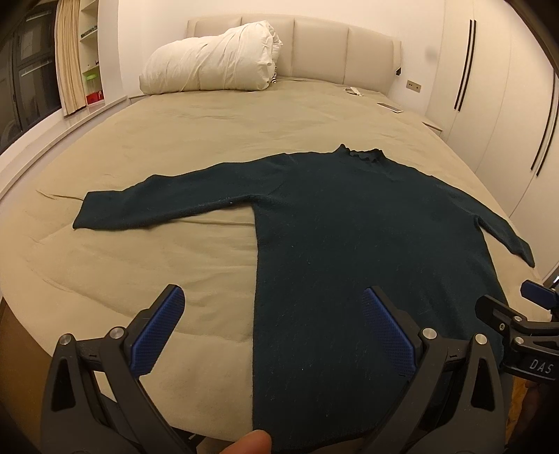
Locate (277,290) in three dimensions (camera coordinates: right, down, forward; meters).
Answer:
(0.004, 0.072, 0.236)

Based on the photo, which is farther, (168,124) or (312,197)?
(168,124)

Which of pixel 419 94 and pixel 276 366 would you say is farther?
pixel 419 94

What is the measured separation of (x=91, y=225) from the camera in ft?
0.942

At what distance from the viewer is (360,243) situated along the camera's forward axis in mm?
280

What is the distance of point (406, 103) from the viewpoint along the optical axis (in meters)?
1.652

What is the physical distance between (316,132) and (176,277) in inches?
22.36

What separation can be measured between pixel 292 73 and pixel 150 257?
1903 millimetres

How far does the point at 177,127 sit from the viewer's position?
601mm

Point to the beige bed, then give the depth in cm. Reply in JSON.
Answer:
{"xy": [157, 262], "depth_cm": 25.6}

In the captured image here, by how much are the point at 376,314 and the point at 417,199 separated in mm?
389

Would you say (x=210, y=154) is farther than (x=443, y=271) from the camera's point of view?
Yes

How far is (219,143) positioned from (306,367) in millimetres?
519

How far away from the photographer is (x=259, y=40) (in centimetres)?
94.4

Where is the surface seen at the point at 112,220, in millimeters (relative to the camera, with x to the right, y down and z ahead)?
(-281, -9, 301)

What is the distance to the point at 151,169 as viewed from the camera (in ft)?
1.375

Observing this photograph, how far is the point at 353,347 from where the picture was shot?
0.193 m

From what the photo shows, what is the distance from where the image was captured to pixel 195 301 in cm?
22.6
